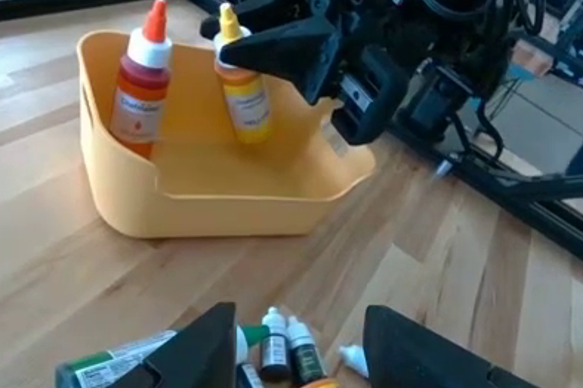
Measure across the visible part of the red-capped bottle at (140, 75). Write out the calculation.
True span ≈ 3.2 cm
Edges: (119, 72), (167, 80)
Span in the image = √((167 - 119)² + (80 - 72)²) = 49 px
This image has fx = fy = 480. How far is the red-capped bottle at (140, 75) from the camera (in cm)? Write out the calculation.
Distance from the camera = focal length · true span / span in the image = 480 · 3.2 / 49 = 31.3 cm
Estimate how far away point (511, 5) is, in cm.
44.8
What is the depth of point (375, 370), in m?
0.099
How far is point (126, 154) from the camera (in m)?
0.273
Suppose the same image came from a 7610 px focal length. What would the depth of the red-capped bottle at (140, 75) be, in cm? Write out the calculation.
Distance from the camera = focal length · true span / span in the image = 7610 · 3.2 / 49 = 497.0 cm
